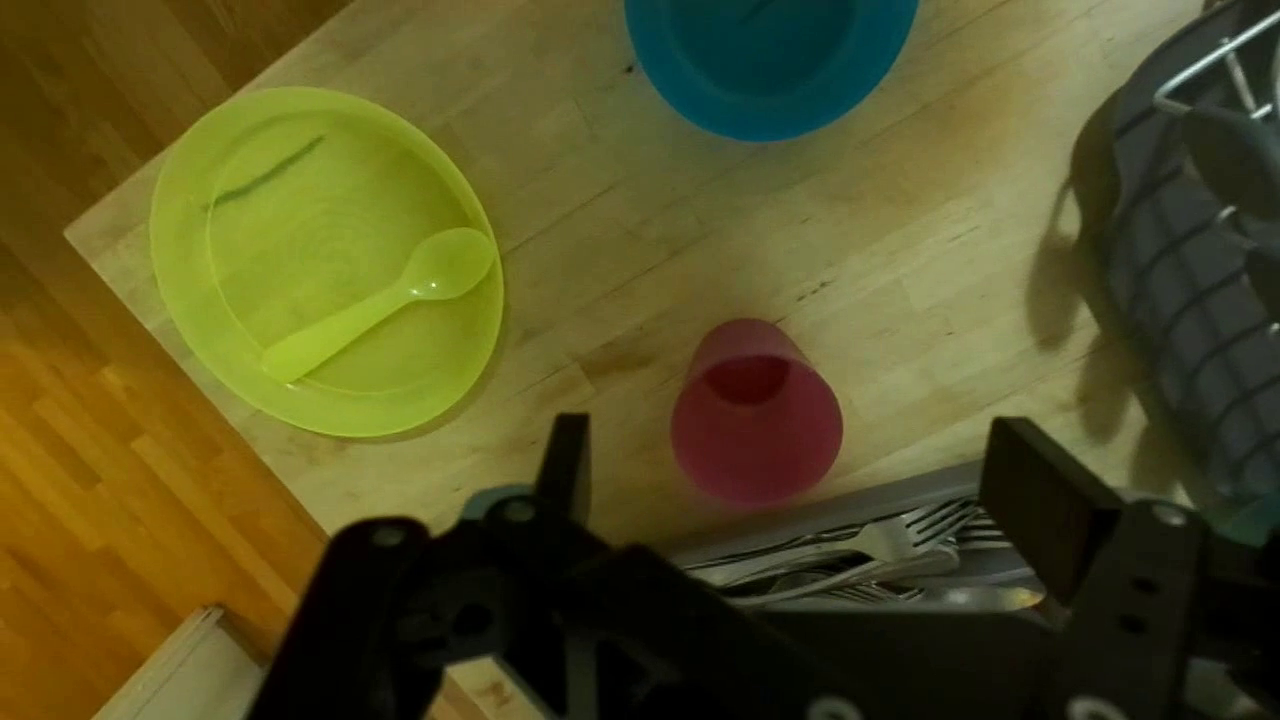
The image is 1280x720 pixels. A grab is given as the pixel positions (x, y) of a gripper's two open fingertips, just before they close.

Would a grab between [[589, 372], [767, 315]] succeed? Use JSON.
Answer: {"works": false, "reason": "slips"}

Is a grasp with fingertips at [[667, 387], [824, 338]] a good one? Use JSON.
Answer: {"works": true}

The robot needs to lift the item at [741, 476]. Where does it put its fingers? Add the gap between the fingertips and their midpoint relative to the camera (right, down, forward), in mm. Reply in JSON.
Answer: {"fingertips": [[662, 412], [842, 385]], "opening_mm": 90, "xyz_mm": [53, 18, 366]}

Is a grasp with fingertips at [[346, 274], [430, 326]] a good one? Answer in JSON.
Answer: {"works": true}

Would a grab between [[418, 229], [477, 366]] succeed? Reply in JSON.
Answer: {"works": false, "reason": "too_narrow"}

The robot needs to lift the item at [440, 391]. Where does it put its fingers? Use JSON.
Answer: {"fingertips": [[351, 284], [389, 340]]}

